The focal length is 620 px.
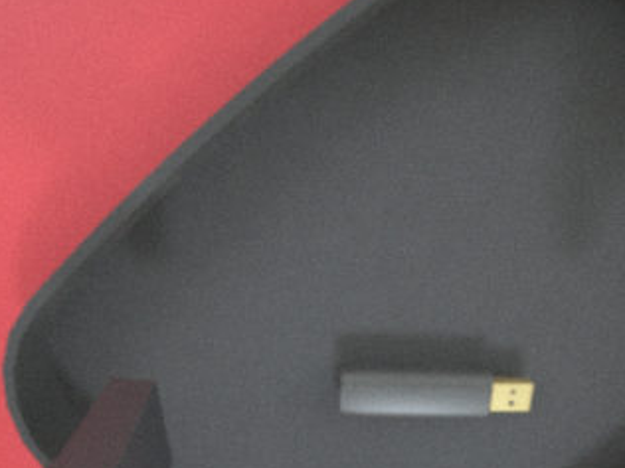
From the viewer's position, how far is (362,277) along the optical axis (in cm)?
16.1

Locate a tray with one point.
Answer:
(436,232)

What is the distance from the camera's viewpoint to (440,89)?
0.15 m

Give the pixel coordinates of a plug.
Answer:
(428, 390)

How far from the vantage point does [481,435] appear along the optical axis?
0.555 ft

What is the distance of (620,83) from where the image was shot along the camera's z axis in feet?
0.49

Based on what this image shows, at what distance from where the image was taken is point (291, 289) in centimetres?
16.2
